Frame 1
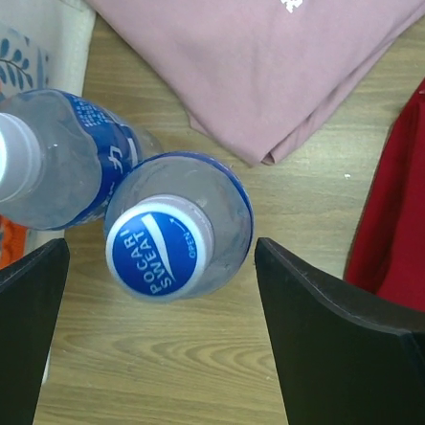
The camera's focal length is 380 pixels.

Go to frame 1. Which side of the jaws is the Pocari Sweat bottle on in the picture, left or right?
left
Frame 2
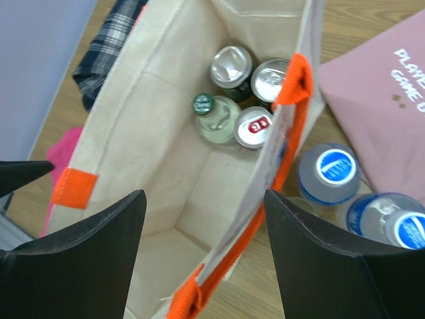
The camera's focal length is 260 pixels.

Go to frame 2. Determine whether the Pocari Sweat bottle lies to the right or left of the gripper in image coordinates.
right
